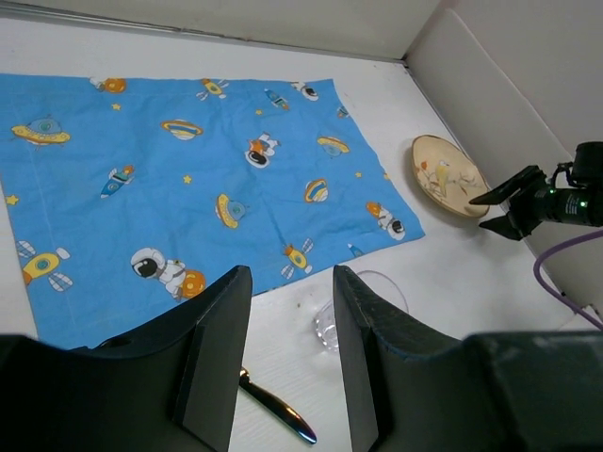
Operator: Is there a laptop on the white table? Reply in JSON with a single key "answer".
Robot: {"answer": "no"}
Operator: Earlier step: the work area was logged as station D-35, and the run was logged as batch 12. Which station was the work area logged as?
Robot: Station D-35
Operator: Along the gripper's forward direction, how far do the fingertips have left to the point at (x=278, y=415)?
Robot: 1.0 centimetres
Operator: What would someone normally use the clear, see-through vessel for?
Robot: It is normally used for holding a drink.
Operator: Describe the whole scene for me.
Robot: A blue cloth printed with astronauts, rockets and flying saucers lies on a white surface with pale walls behind it. A clear cup and a shiny-handled utensil are near the black gripper jaws at the bottom. On the right, another black robot gripper is next to a round, shallow tan dish or plate.
